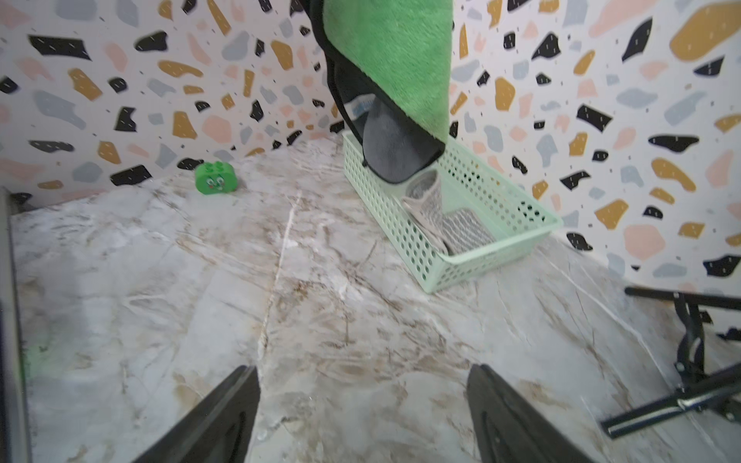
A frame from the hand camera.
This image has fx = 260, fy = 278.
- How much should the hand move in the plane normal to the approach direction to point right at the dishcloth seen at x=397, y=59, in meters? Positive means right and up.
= [+0.025, +0.109]
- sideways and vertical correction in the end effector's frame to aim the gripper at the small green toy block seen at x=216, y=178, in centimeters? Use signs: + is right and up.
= [-25.2, -3.5]
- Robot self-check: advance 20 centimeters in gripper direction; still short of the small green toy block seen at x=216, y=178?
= yep
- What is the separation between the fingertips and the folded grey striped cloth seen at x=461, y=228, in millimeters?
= 402
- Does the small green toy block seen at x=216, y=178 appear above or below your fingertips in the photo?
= above
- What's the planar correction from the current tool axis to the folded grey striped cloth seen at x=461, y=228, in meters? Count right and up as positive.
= [+0.166, -0.114]
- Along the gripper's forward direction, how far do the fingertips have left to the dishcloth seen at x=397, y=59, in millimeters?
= 187
